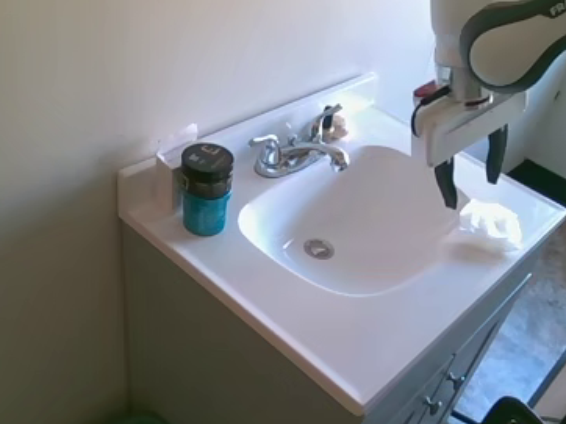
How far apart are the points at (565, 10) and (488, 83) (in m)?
0.10
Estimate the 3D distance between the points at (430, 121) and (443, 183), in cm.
12.5
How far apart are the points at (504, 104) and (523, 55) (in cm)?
23.0
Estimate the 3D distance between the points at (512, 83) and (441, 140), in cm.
16.7
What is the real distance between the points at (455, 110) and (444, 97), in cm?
2.2
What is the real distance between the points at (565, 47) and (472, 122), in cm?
22.3
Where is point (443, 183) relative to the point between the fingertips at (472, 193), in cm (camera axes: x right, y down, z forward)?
-5.6, -0.9, -4.1
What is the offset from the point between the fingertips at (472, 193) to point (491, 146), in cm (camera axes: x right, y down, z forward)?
2.0, -6.7, -2.5
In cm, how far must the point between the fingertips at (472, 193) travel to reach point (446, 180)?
7.9
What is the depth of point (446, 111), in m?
0.80
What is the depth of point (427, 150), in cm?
81.7
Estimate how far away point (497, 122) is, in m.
0.86
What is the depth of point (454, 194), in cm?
89.5
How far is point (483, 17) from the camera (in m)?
0.65
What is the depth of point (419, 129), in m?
0.81
